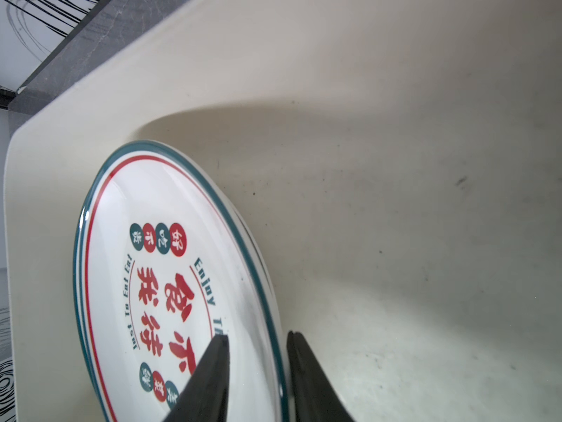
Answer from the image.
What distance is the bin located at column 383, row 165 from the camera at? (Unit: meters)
Around 0.110 m.
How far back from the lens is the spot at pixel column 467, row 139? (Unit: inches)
Around 3.8 in.
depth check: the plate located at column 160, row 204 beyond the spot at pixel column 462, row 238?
Yes.
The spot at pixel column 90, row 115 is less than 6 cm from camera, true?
No.
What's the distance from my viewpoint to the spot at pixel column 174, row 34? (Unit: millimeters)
Around 68 mm.
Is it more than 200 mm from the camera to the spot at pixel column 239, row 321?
No.
